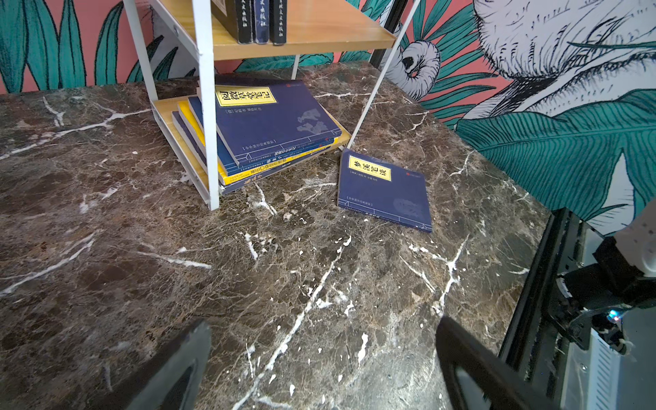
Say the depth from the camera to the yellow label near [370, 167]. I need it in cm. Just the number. 46.7
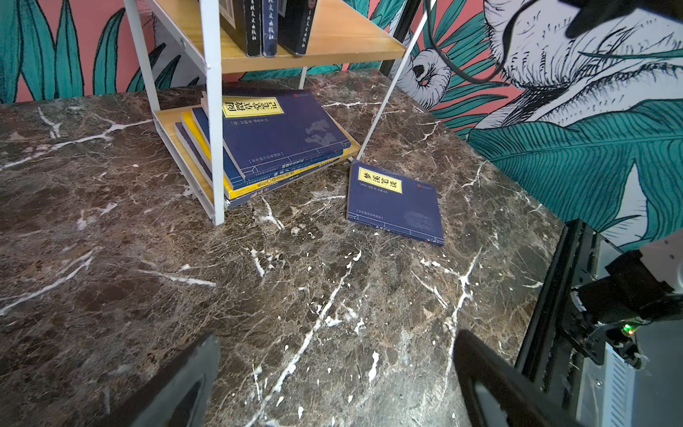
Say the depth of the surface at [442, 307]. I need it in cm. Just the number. 36.0
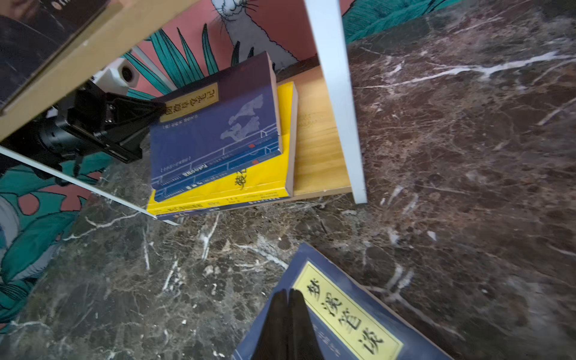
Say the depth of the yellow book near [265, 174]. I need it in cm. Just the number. 20.8
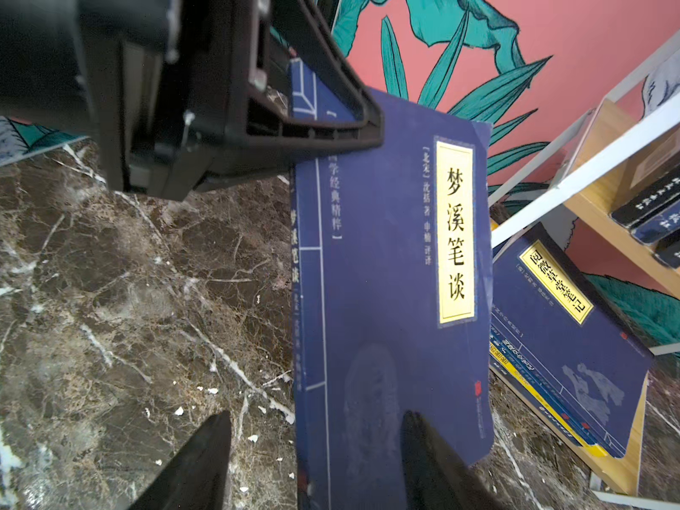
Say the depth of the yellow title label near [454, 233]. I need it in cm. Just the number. 17.3
